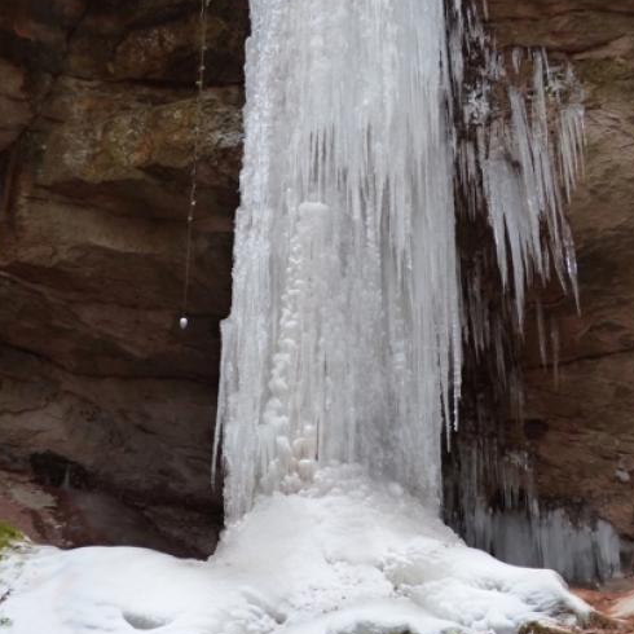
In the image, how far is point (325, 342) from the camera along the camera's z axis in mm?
5858

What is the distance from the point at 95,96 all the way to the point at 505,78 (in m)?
3.64

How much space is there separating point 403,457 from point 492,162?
3.01 meters

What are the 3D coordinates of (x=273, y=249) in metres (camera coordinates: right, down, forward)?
(-0.31, -0.48, 6.30)

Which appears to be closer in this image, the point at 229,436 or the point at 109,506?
the point at 229,436

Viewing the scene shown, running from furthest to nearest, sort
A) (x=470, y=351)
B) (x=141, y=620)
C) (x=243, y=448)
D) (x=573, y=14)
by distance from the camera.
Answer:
(x=470, y=351) → (x=573, y=14) → (x=243, y=448) → (x=141, y=620)

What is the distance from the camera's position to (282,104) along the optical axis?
683 centimetres

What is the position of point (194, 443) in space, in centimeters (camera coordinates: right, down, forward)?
(-140, 145, 1000)

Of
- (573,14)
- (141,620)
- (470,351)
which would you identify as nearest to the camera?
(141,620)

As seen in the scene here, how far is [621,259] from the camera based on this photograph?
7824 millimetres

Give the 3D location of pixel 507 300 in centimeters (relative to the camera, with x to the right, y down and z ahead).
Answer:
(183, -15, 844)

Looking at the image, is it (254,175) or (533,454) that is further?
(533,454)

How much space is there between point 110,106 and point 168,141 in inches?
27.3

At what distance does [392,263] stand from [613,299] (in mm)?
2769

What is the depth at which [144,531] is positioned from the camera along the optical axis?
9552mm

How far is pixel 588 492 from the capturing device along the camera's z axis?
28.3 ft

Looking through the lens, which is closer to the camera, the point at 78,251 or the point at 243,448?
the point at 243,448

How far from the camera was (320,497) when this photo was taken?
17.5 feet

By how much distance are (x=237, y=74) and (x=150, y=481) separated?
4735 mm

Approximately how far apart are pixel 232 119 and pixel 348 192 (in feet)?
6.28

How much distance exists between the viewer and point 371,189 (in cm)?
644

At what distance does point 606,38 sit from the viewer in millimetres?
7377

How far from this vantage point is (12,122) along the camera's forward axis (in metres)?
8.01
